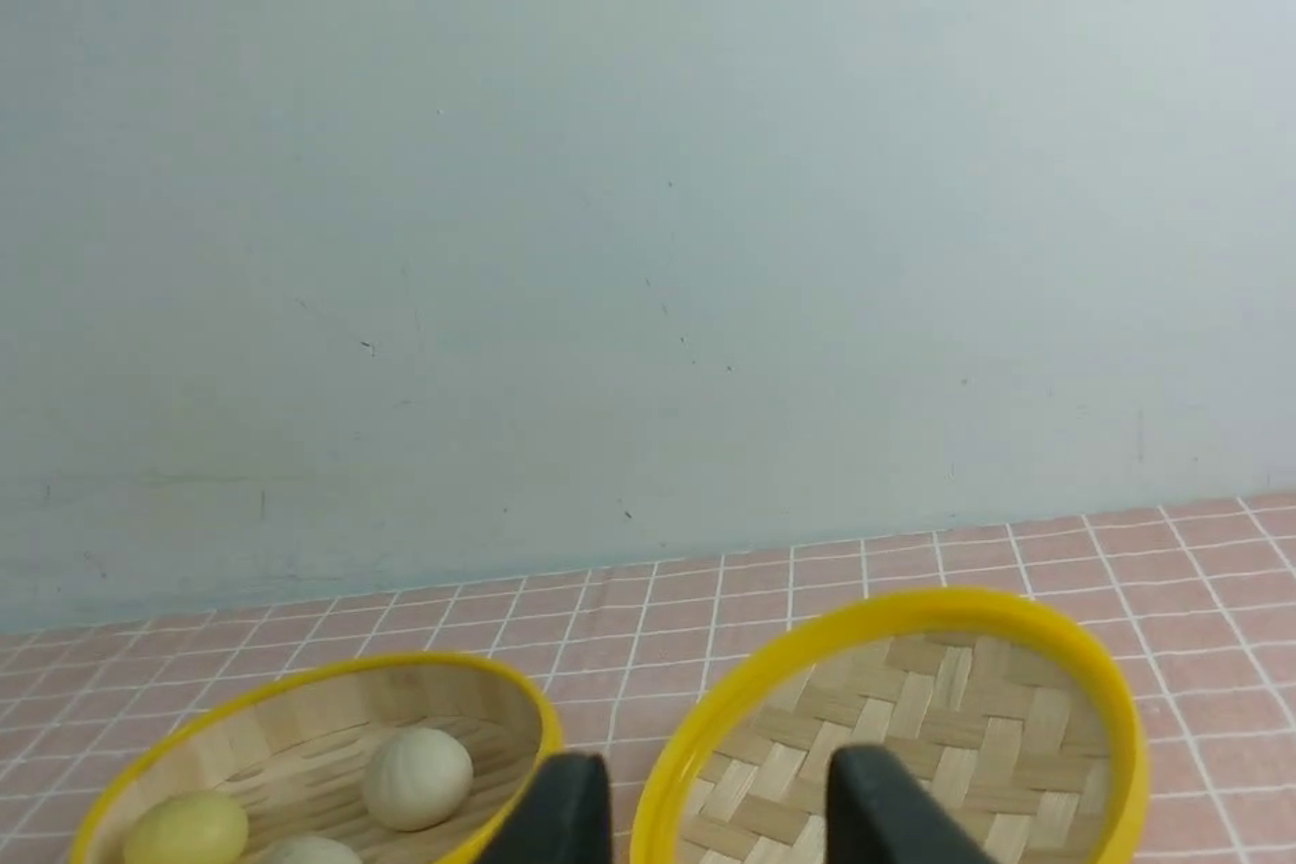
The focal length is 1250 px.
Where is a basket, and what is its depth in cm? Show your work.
Position in the image: (957, 677)
Opposite edges: (631, 848), (1139, 723)
Size in pixels = sqrt((1139 - 631)^2 + (848 - 723)^2) = 523 px
Actual size ≈ 22.4 cm
Depth = focal length * actual size / size in pixels = 1250 * 22.4 / 523 = 53.5 cm
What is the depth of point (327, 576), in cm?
92.2
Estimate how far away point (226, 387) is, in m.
0.866
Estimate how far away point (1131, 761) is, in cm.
49.0
